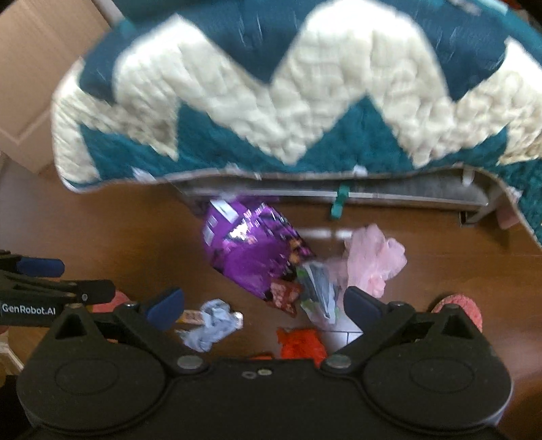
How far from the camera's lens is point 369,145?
8.30 inches

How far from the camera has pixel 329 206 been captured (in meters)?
0.469

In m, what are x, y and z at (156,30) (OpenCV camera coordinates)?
(-0.086, -0.157, 0.140)

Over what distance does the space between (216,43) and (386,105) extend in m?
0.131

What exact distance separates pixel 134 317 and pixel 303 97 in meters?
0.177

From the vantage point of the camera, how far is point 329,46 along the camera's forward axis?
12.8 centimetres

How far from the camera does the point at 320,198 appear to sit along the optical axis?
1.280 ft

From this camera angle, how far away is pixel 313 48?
0.131m

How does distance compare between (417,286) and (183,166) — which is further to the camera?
(417,286)

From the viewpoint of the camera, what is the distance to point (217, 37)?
132mm

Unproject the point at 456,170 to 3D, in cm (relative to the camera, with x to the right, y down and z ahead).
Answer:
(31.3, -9.7, 32.4)

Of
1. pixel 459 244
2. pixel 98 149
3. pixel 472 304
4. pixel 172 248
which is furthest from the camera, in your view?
pixel 172 248

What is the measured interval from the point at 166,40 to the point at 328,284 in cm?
38.4

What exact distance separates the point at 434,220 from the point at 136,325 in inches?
20.36

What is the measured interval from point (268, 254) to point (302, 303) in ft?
0.347

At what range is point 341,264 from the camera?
0.375 m

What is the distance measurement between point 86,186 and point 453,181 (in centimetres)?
57.3

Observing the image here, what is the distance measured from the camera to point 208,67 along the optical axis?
0.499 ft

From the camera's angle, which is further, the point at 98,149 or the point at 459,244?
the point at 459,244

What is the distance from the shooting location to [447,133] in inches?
6.60

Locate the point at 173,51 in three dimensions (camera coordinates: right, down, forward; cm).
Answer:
(-6.7, -12.9, 14.1)

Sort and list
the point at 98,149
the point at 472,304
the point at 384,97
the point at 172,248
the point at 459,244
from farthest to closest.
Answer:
1. the point at 172,248
2. the point at 459,244
3. the point at 472,304
4. the point at 98,149
5. the point at 384,97

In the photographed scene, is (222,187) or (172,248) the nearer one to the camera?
(222,187)
